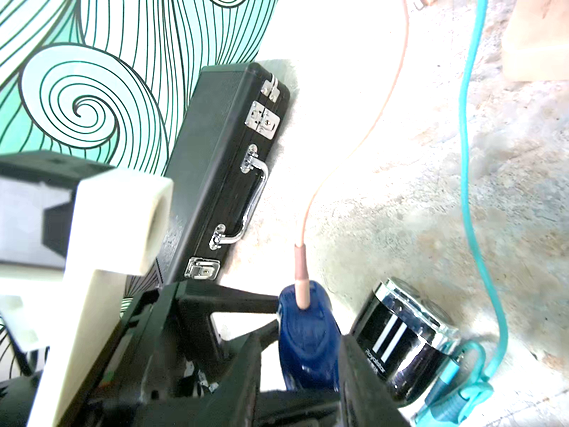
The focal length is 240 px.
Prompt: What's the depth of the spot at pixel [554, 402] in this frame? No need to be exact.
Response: 12cm

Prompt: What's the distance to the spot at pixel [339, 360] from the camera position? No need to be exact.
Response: 9cm

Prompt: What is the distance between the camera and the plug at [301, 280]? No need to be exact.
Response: 12cm

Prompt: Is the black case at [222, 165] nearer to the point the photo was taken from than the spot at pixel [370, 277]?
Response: No

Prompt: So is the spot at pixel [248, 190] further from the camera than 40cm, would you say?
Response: No

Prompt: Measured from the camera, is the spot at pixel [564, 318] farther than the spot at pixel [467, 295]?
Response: No

